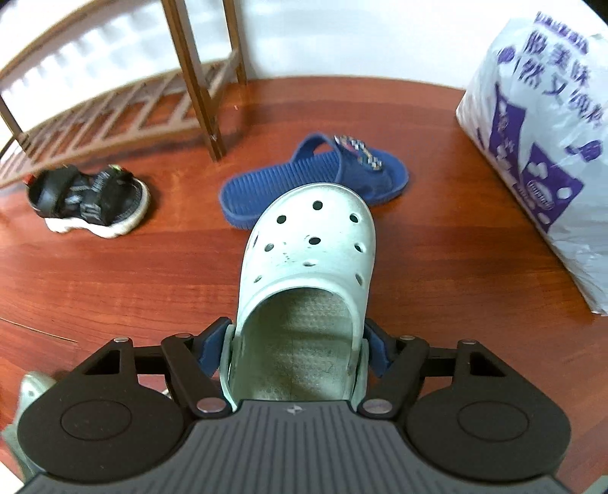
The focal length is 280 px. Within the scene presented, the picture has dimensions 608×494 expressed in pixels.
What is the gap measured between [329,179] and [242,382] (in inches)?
8.65

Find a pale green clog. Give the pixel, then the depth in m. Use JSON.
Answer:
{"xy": [312, 243], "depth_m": 0.137}

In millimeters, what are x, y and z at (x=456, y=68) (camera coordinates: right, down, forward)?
(314, -362, 397)

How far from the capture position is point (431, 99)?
1.329 ft

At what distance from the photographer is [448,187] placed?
299 millimetres

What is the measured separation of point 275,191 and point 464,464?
0.266 m

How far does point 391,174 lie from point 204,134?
21.9 cm

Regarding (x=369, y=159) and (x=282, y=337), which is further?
(x=369, y=159)

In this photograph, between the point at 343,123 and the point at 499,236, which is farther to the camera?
the point at 343,123

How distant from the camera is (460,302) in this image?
0.230 m

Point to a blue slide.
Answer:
(315, 178)

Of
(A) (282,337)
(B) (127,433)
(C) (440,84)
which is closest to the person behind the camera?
(B) (127,433)

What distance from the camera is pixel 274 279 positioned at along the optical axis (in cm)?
11.8

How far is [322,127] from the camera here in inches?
14.24

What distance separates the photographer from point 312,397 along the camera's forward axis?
11.9 centimetres

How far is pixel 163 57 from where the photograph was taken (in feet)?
1.291

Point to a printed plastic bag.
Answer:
[543, 151]

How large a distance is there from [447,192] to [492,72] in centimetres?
15.7

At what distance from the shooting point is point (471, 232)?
0.874ft

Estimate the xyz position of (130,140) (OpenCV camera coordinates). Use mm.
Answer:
(-216, -148, 304)
